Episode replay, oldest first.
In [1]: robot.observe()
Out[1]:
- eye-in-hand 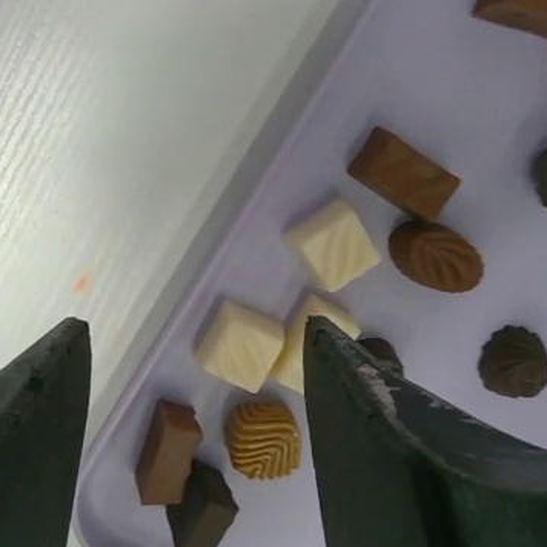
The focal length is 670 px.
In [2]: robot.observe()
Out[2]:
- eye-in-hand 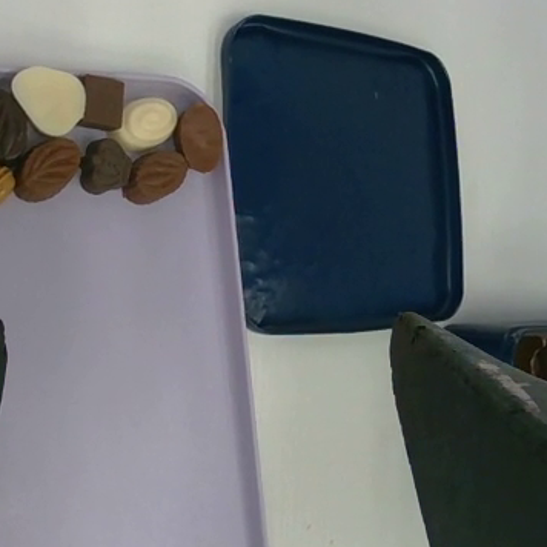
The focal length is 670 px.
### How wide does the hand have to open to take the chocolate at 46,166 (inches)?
It measures about 0.9 inches.

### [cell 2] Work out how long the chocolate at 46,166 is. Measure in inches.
Looks like 1.4 inches.

